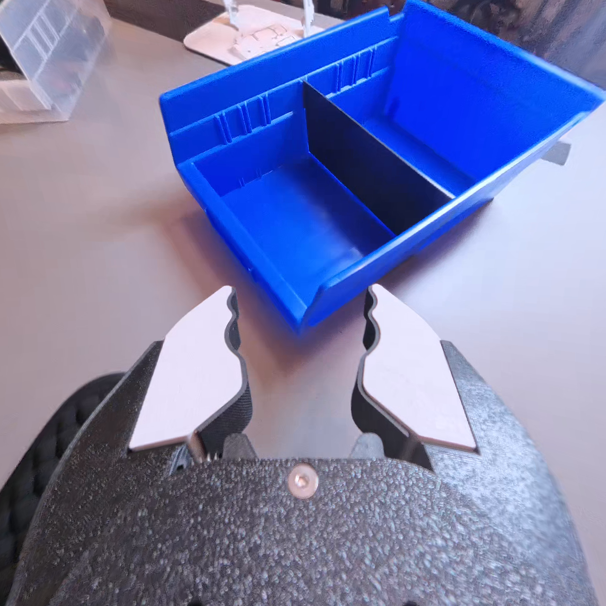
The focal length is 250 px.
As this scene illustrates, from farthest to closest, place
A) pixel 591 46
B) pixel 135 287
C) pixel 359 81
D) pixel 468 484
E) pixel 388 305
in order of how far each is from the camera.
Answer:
pixel 591 46
pixel 359 81
pixel 135 287
pixel 388 305
pixel 468 484

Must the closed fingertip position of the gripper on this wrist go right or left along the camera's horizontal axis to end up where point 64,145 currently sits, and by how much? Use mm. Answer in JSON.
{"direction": "left", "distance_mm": 310}

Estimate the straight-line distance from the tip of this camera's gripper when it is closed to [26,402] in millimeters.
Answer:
254

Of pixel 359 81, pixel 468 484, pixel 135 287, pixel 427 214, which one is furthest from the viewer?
pixel 359 81

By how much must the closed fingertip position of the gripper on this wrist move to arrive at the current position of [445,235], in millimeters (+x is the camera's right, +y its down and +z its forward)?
(153, -63, 126)

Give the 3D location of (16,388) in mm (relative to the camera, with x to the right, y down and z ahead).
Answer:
(-242, 72, 215)

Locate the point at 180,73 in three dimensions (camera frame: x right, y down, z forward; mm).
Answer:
(-188, -352, 391)

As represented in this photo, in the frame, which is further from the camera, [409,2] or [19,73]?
[19,73]

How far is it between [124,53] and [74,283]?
424 mm

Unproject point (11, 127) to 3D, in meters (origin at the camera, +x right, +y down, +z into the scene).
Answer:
(-0.396, -0.238, 0.346)

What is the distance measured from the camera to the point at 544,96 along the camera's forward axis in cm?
21.9

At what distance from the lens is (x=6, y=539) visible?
6.30 inches

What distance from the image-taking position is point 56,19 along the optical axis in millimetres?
324

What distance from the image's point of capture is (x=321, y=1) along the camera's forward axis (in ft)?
5.081

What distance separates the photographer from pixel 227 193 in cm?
28.8

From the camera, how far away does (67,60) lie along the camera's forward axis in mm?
345

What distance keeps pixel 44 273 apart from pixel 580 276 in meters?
0.535

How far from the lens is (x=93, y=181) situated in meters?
0.306

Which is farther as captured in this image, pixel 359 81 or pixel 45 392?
pixel 359 81

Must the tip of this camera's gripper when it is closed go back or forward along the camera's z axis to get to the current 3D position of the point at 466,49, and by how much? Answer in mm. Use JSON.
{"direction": "forward", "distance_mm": 103}

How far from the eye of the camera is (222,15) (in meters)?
0.452

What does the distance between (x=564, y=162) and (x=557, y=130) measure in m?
0.188

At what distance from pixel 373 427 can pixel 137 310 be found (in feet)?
0.813

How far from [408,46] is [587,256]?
295 millimetres

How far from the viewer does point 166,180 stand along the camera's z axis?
30.6 cm

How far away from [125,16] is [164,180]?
1.412ft
